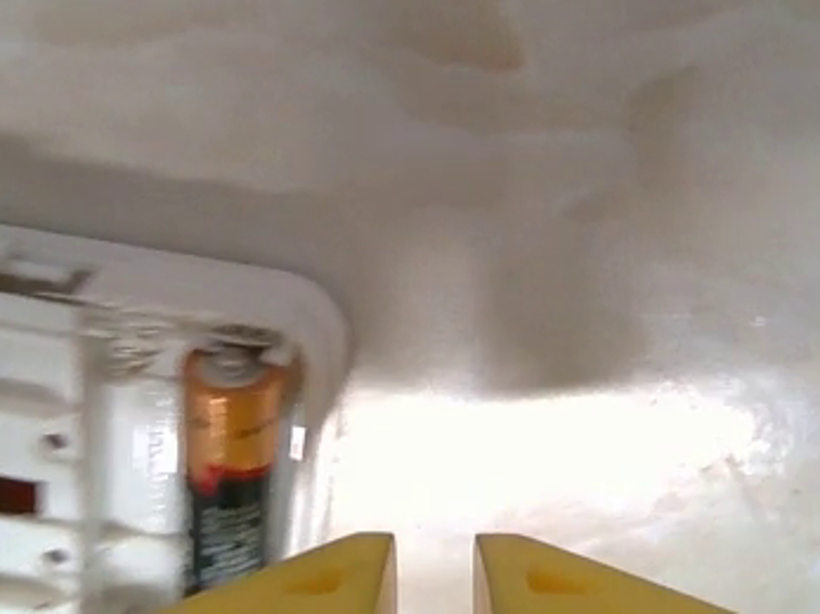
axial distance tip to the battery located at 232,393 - 9 millimeters
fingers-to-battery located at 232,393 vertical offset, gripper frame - Up 17 millimeters
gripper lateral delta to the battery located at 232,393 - Left 21 millimeters
